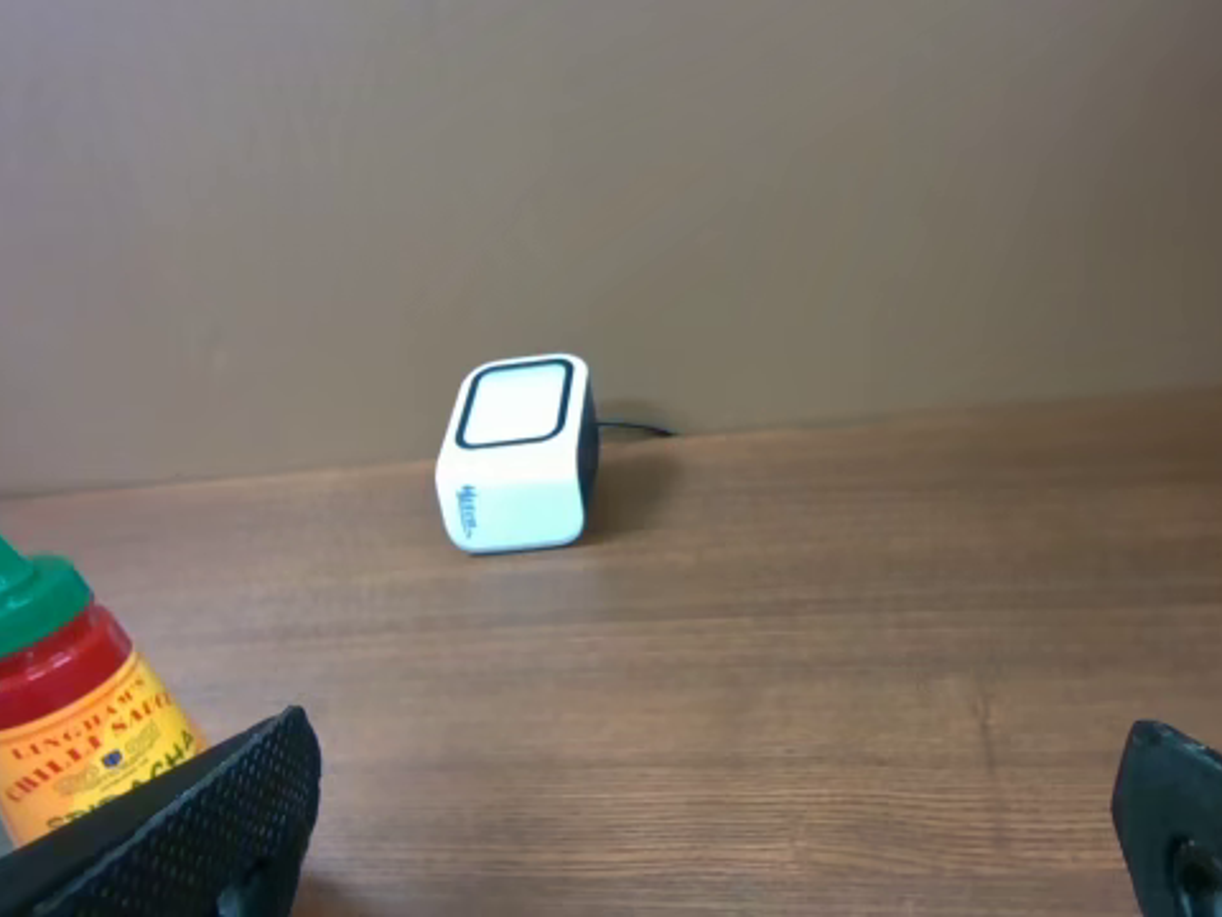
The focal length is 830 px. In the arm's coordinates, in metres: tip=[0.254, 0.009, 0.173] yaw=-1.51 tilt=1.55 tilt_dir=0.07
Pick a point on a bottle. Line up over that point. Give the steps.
Bottle: at (72, 724)
Spot straight below the gripper: below the picture
Offset right in the picture ~ -0.196 m
Offset up in the picture ~ 0.105 m
Picture right, in the arm's axes = (cos(yaw), sin(yaw)) = (cos(-1.51), sin(-1.51)) = (0.061, -0.998)
Picture up, in the arm's axes = (-sin(yaw), cos(yaw)) = (0.998, 0.061)
Move = offset right * picture right + offset up * picture up = -0.196 * (0.061, -0.998) + 0.105 * (0.998, 0.061) = (0.093, 0.202) m
New position = tip + move = (0.254, 0.009) + (0.093, 0.202) = (0.347, 0.211) m
Length of the move = sqrt(0.093**2 + 0.202**2) = 0.222 m
Lined up before moving (within 0.02 m)? 0.222 >= 0.02, so no
